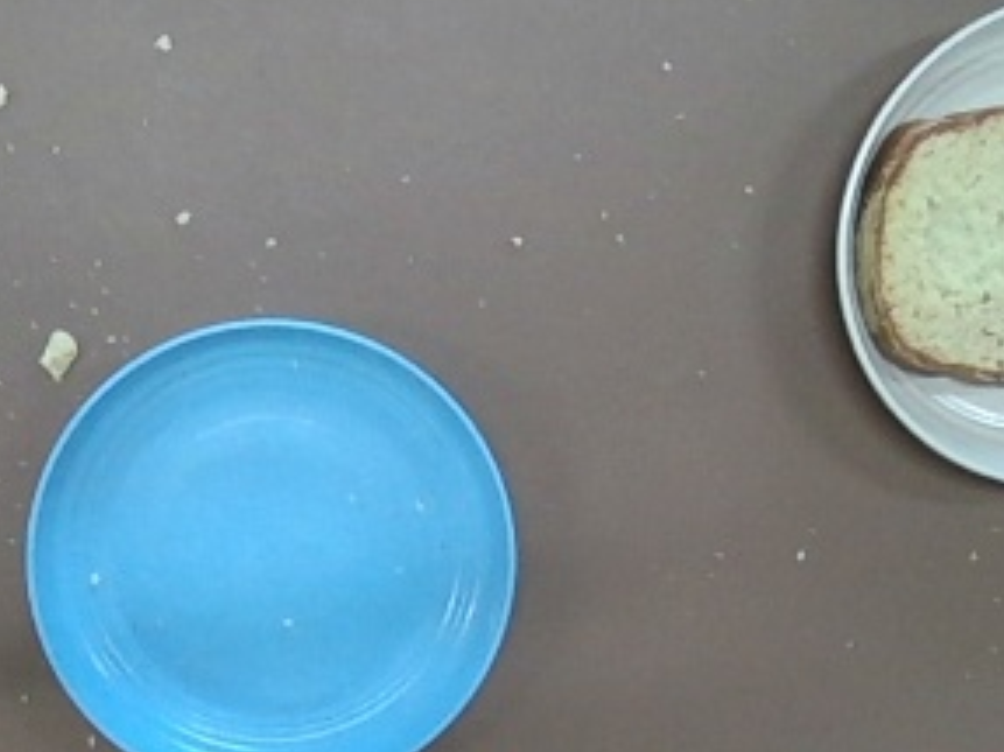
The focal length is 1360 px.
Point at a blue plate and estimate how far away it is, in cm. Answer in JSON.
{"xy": [274, 561], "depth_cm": 56.9}
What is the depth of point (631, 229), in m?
0.56
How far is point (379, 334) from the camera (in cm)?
56.3
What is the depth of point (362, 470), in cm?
56.2
